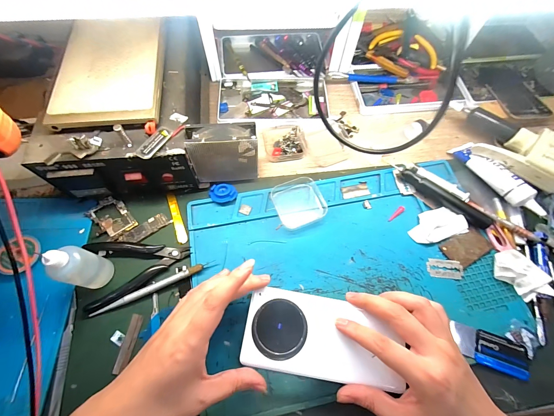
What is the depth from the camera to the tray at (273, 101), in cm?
42.2
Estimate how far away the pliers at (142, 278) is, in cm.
30.5
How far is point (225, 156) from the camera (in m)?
0.31
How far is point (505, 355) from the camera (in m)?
0.28
